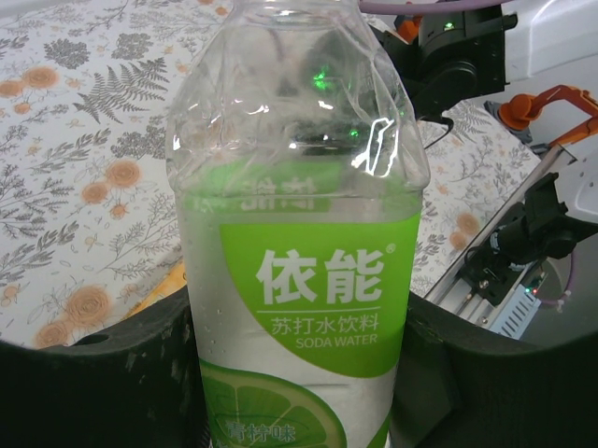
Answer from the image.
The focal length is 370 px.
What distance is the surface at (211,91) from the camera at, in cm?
7.8 centimetres

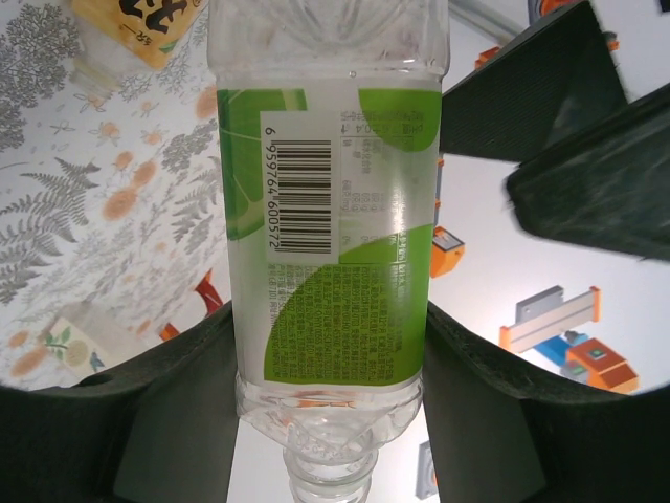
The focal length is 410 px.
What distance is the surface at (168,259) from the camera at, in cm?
59.5 centimetres

